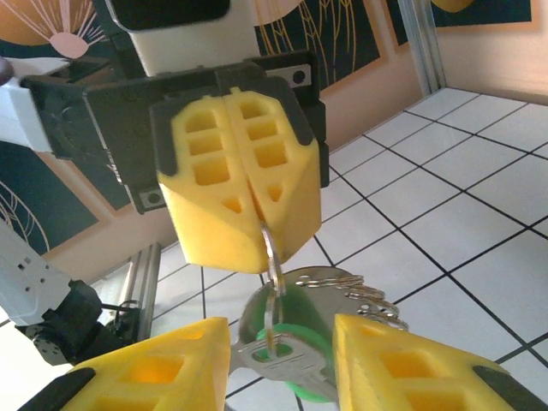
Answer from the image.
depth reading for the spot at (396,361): 3 inches
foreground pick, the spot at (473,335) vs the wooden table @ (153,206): Wooden table not found
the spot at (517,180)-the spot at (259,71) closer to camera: The spot at (259,71)
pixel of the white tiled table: (479,215)
